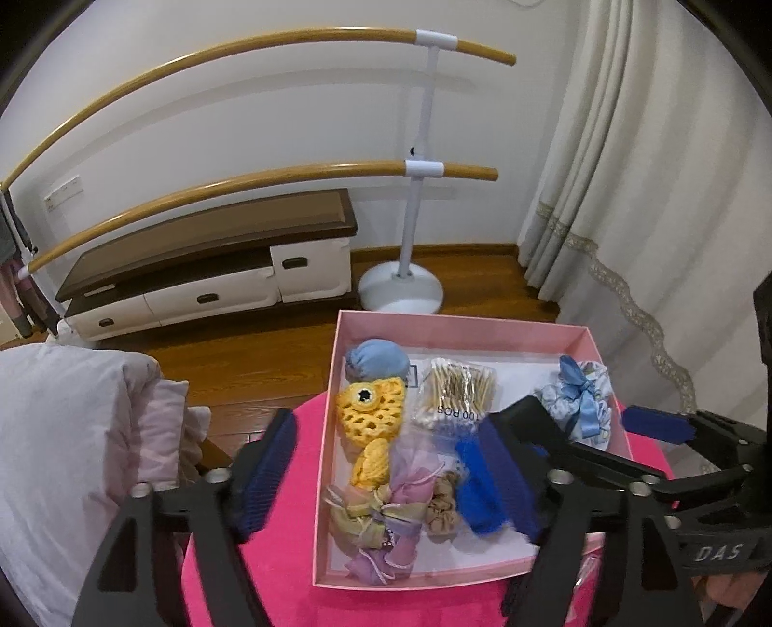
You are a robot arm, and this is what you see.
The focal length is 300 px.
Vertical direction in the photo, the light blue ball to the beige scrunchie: down.
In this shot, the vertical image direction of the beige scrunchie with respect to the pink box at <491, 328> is down.
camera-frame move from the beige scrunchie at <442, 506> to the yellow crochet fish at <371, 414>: 57 mm to the left, 71 mm up and 33 mm forward
